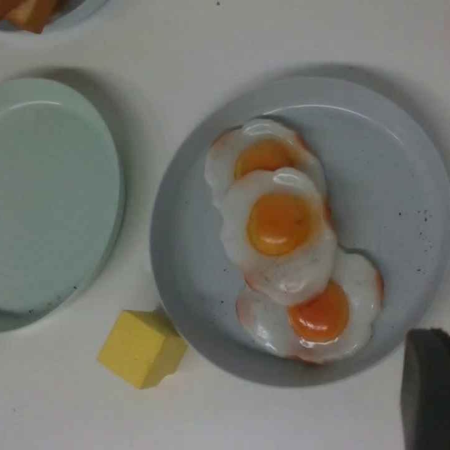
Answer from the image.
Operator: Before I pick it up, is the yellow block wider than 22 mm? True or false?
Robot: True.
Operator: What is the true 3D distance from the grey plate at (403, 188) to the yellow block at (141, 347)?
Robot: 179 mm.
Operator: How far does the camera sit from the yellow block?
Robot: 334 mm.
